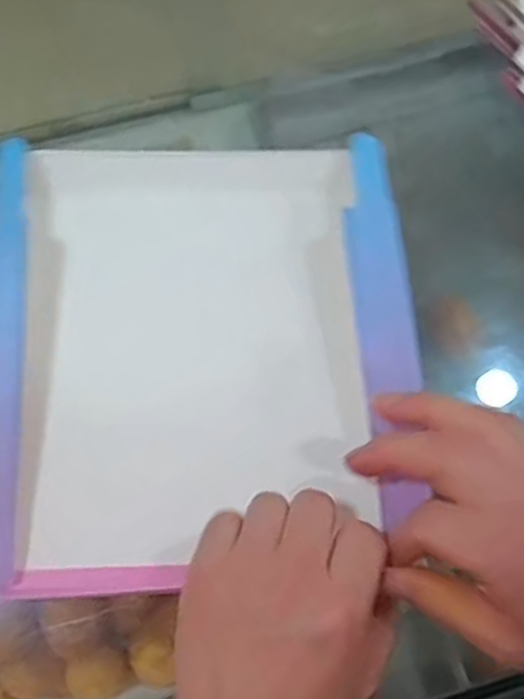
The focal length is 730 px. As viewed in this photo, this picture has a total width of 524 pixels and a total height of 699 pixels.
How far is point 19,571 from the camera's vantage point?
1.272 feet

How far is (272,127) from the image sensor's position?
84.2 centimetres

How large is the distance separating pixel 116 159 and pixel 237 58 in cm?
115.3

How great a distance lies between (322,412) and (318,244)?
4.40 inches

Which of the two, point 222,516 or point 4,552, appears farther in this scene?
point 4,552

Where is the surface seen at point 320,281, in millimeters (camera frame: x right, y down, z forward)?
(36, -42, 457)

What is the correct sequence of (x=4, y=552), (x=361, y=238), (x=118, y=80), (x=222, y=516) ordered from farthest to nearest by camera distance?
(x=118, y=80)
(x=361, y=238)
(x=4, y=552)
(x=222, y=516)

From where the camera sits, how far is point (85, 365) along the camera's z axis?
16.91 inches

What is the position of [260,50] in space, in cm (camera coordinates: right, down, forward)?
(-0.5, -60.3, 149.2)

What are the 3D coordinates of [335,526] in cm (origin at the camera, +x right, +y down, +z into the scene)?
(3.3, 8.2, 33.6)

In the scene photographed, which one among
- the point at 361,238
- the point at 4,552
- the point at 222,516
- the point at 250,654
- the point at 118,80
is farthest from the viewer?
the point at 118,80

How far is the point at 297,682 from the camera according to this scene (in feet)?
0.99

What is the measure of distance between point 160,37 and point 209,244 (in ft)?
4.18

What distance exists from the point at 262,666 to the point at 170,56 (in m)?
1.50

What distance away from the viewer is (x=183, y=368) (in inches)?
17.27

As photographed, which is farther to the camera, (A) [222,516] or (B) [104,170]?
(B) [104,170]

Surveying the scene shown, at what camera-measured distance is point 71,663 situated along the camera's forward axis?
2.008 ft

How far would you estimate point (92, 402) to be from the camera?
42.5cm

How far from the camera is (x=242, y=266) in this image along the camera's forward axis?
1.500 ft

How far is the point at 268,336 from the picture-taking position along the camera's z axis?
1.458 ft

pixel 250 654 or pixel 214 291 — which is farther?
pixel 214 291

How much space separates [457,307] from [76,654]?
1.715 feet

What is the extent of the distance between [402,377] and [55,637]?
40.2 cm
